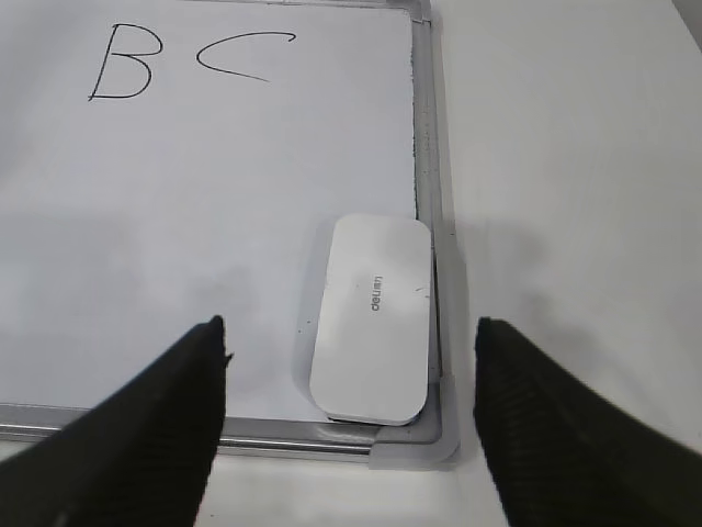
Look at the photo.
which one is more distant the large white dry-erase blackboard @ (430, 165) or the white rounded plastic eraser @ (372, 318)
The large white dry-erase blackboard is the farther one.
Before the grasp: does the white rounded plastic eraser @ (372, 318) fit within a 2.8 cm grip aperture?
no
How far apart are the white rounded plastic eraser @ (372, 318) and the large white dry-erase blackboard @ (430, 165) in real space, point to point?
Around 167 mm, point to point.
